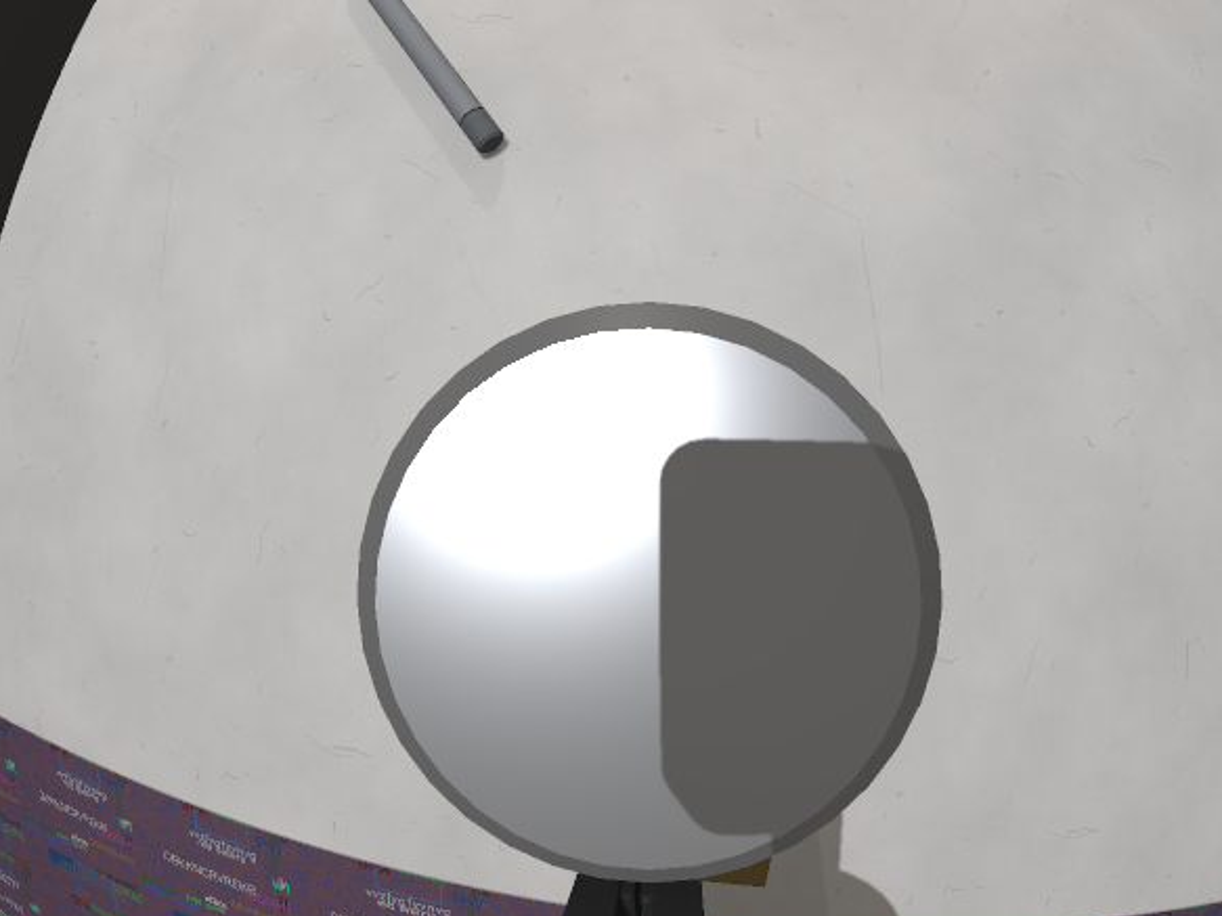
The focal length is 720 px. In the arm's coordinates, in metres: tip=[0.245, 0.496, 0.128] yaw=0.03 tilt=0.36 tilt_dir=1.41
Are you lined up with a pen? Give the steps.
Pen: at (441, 76)
Going straight down, the gripper lands at: (654, 696)
Gap right in the picture: about -0.071 m
Gap up in the picture: about 0.180 m
Picture right, in the arm's axes = (cos(yaw), sin(yaw)) = (cos(0.03), sin(0.03)) = (1.000, 0.030)
Picture up, in the arm's axes = (-sin(yaw), cos(yaw)) = (-0.030, 1.000)
Move = gap right * picture right + gap up * picture up = -0.071 * (1.000, 0.030) + 0.180 * (-0.030, 1.000) = (-0.076, 0.178) m
Goal = tip + move = (0.245, 0.496) + (-0.076, 0.178) = (0.169, 0.674) m
Distance to move = sqrt((-0.076)^2 + 0.178^2) = 0.194 m
Lined up (within 0.02 m)? 0.194 >= 0.02, so no
